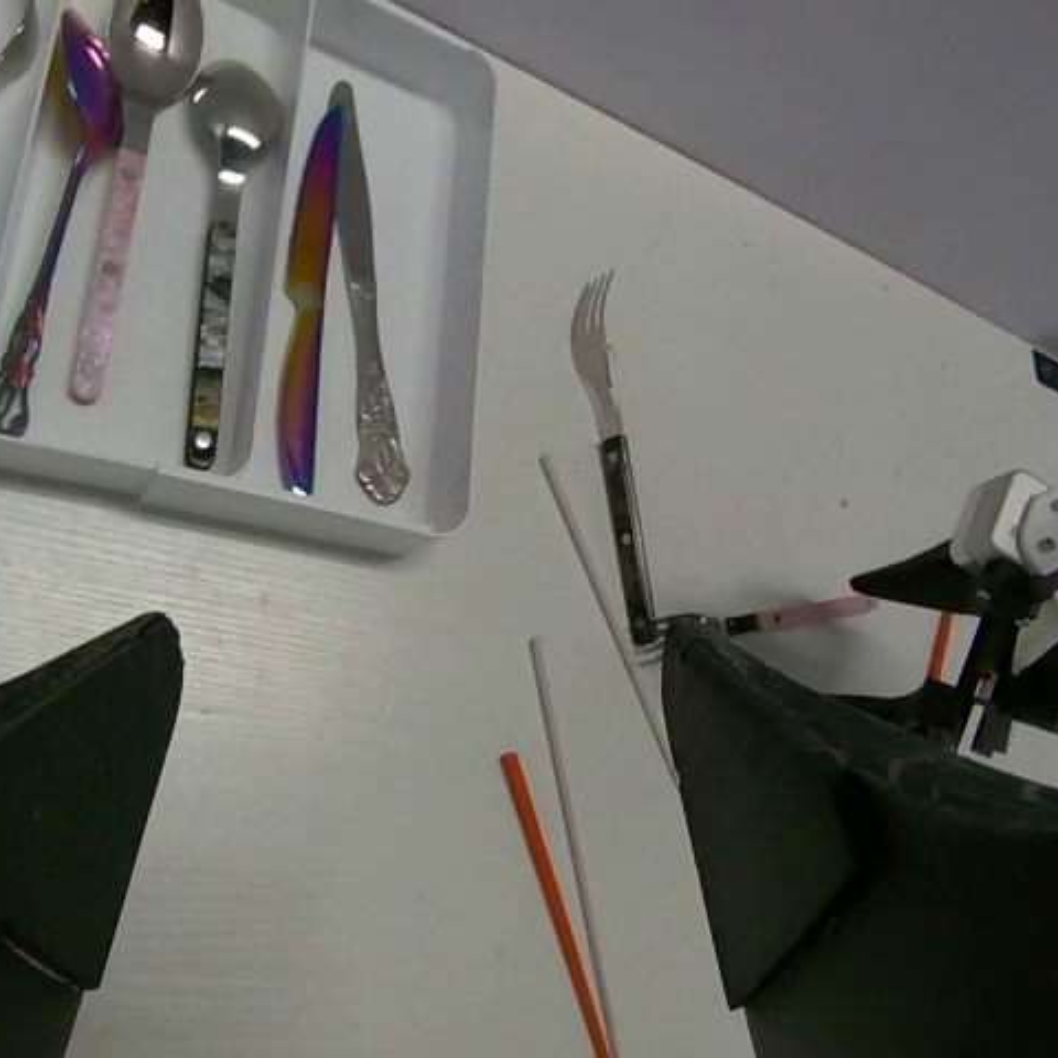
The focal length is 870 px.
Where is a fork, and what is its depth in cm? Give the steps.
Position in the image: (589, 318)
Opposite edges: (588, 285), (635, 644)
Span in the image = √((635 - 588)² + (644 - 285)²) = 362 px
Real span ≈ 21.1 cm
Distance = focal length × real span / span in the image = 870 × 21.1 / 362 = 50.7 cm
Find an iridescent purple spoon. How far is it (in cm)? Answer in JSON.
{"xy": [3, 406], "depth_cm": 32.9}
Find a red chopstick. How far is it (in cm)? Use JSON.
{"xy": [512, 761], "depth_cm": 41.0}
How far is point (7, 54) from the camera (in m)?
0.364
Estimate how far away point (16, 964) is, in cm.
9.5
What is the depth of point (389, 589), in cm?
40.4
